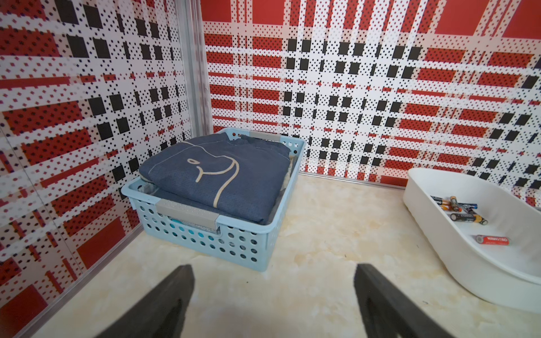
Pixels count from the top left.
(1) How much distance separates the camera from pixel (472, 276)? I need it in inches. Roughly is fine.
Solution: Depth: 10 inches.
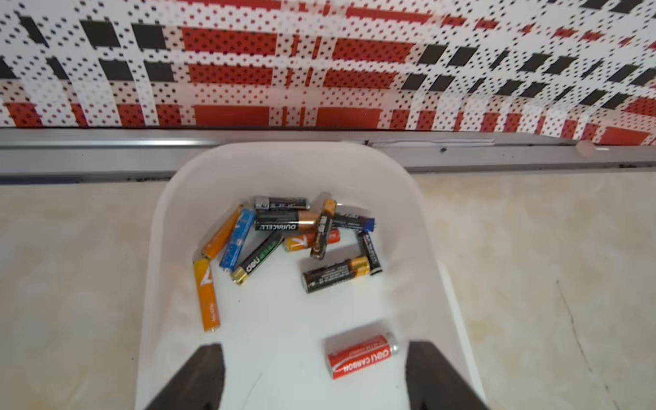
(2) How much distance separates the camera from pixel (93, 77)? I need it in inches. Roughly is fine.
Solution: Depth: 9 inches.
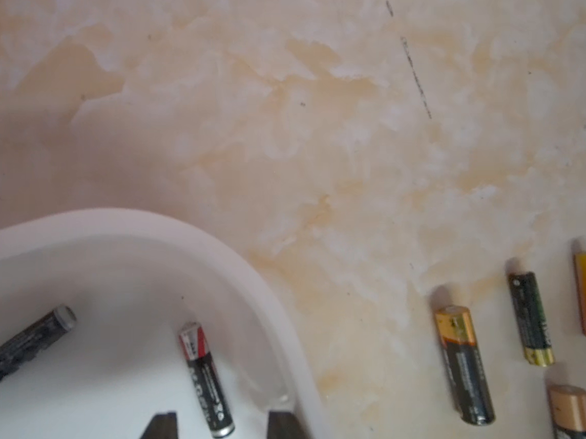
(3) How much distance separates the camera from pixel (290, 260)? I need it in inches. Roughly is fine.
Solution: Depth: 6 inches.
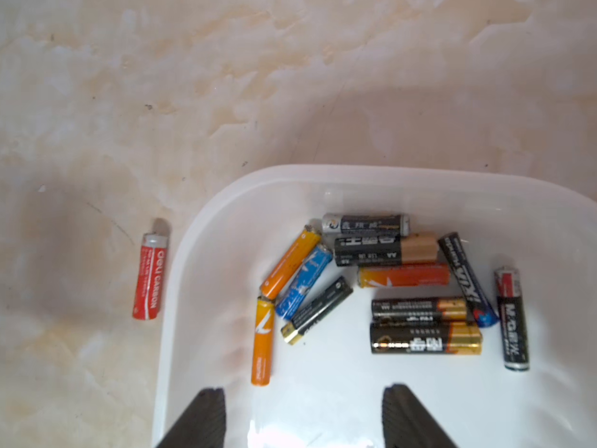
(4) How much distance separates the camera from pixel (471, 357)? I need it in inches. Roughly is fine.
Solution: Depth: 6 inches.
